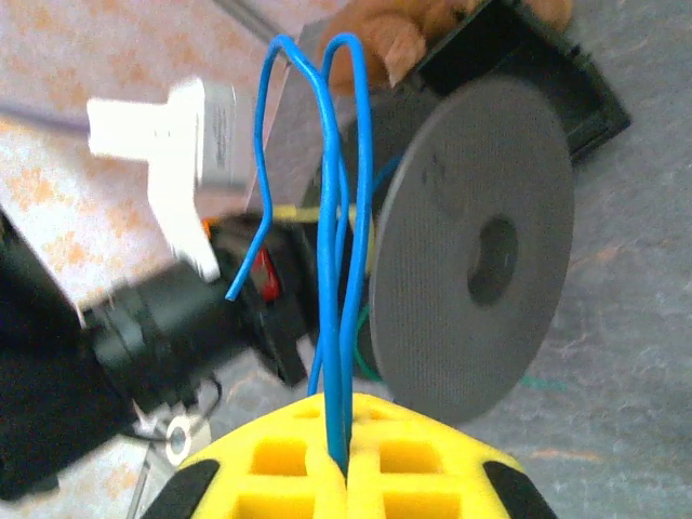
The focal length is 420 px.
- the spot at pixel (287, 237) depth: 7 inches.
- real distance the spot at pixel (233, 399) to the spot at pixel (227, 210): 13 inches.
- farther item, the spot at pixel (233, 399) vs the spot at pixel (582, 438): The spot at pixel (233, 399).
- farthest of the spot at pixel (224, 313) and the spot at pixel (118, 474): The spot at pixel (118, 474).
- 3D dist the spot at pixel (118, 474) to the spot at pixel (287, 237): 29 inches.
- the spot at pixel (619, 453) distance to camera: 13 inches.
